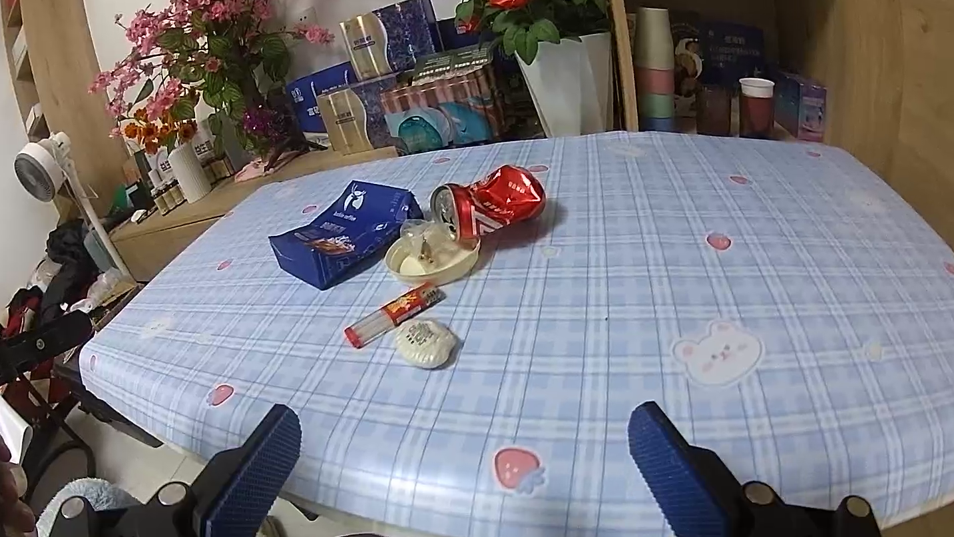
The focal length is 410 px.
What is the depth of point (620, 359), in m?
0.250
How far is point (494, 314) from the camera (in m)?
0.313
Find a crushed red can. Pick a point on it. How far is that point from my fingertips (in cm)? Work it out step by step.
Where the fingertips would meet: at (469, 407), depth ~ 12.9 cm
Crushed red can: at (507, 196), depth ~ 39.3 cm
Ahead = object depth - fingertip depth = 39.3 - 12.9 = 26.4 cm
Right of the fingertips ~ 3.9 cm
Down from the fingertips ~ -13.2 cm
Total distance = sqrt(ahead**2 + right**2 + down**2) = sqrt(26.4**2 + 3.9**2 + (-13.2)**2) = 29.8 cm
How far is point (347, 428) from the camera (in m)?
0.253
